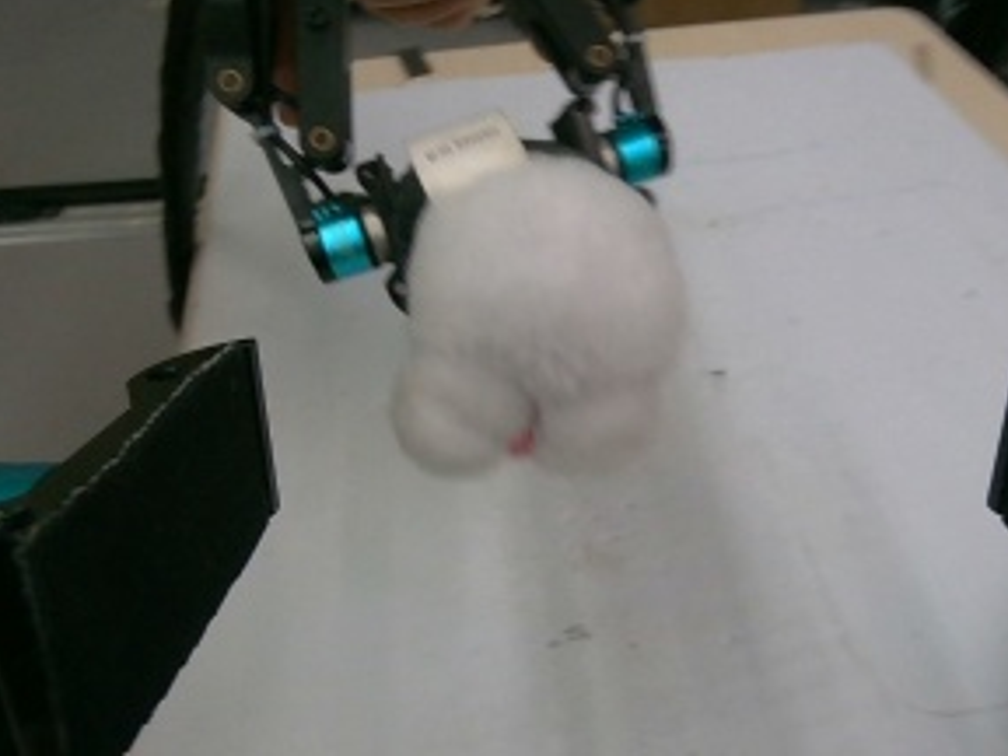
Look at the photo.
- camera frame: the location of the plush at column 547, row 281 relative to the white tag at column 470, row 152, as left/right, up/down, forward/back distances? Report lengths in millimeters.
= right: 12, down: 22, back: 14
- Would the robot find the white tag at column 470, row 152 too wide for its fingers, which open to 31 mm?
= No
